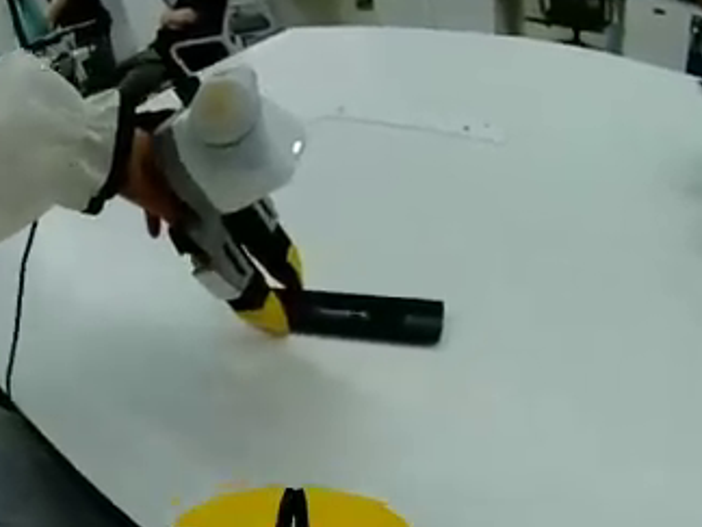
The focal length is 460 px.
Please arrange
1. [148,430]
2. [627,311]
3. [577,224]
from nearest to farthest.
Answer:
[148,430] < [627,311] < [577,224]

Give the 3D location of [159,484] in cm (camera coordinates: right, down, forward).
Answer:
(-12.6, 15.2, 26.5)

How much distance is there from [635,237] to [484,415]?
268 millimetres

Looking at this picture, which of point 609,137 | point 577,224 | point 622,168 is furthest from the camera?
point 609,137

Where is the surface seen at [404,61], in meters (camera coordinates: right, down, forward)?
(0.117, -0.405, 0.859)

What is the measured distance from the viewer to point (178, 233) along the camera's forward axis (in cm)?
27.4

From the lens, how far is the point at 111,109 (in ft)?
0.782

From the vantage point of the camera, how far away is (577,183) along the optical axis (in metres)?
0.487

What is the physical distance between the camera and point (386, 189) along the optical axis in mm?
508

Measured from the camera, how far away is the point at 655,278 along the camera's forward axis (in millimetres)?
365

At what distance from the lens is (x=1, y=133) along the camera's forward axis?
182 millimetres

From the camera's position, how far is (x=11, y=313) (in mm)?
408

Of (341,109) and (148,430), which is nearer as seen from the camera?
(148,430)

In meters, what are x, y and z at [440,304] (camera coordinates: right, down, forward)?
(0.069, 0.031, 0.343)

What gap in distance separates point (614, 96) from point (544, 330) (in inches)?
22.87

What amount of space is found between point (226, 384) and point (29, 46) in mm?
1910

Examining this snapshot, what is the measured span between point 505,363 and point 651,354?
5.08 inches

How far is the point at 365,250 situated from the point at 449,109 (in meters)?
0.349

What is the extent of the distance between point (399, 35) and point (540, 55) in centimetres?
36.2

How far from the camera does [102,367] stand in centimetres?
34.7

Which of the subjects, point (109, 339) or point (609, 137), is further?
point (609, 137)

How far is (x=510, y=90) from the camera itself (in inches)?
27.83

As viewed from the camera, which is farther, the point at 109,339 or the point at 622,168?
the point at 622,168
